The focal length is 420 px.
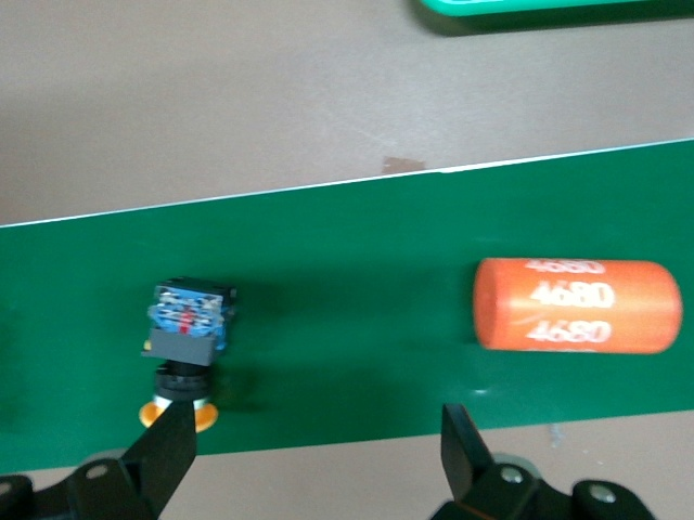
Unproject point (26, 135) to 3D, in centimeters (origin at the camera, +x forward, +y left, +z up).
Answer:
(29.6, 23.1, 9.0)

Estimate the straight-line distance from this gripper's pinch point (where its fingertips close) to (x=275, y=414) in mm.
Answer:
89

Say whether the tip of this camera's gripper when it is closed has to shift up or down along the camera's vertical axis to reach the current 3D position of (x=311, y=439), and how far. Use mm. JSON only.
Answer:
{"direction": "down", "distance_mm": 43}

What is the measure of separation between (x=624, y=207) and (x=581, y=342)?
0.252 ft

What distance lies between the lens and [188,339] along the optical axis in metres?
0.214

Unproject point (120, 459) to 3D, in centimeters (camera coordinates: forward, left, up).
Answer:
(11.3, 6.2, -5.4)

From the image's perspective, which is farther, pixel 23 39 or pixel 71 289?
pixel 23 39

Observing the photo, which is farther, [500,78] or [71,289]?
[500,78]

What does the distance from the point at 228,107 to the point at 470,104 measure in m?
0.164

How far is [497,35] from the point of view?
0.271 m

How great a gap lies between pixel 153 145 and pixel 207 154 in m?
0.039

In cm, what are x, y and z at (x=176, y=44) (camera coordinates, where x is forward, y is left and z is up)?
(28.2, 11.8, 14.7)

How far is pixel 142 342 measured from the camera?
24.0 centimetres

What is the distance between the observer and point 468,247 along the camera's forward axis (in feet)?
0.736

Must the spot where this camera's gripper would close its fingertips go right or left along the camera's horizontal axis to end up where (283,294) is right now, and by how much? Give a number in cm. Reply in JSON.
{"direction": "left", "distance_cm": 2.6}

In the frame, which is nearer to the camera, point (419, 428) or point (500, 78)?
point (419, 428)

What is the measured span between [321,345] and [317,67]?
0.183 m

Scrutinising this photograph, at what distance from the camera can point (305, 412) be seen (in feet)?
0.791

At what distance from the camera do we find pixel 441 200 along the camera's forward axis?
22.1 centimetres

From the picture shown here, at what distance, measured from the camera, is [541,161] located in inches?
8.53

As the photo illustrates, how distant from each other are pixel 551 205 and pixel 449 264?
6.1cm

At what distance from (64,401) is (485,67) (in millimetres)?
336

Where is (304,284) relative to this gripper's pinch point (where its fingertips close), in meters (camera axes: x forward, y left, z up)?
(0.067, 0.014, 0.047)

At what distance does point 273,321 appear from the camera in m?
0.235

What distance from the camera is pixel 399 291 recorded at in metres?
0.229
